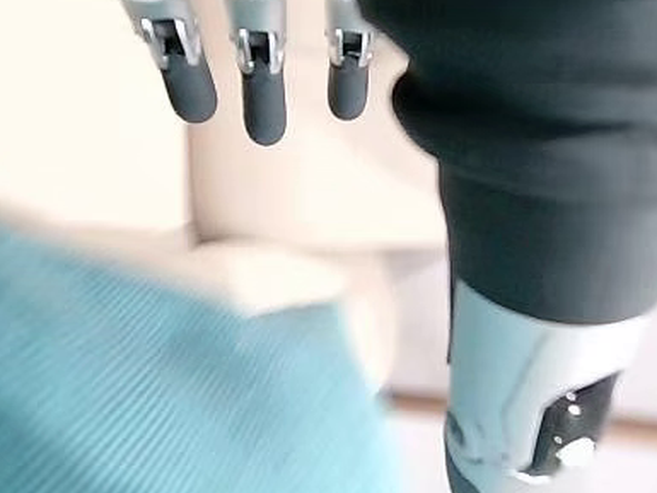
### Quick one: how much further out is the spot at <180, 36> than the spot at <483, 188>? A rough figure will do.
8 centimetres

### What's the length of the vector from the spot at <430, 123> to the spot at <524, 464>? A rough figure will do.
6 centimetres

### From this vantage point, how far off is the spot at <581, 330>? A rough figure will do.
7 centimetres

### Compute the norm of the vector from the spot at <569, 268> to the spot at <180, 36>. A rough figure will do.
12 centimetres

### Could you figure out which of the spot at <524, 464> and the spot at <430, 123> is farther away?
The spot at <524, 464>

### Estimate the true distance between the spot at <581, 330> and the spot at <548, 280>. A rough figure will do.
1 centimetre

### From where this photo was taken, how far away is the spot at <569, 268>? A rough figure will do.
6 centimetres

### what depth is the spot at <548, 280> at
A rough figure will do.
7 centimetres

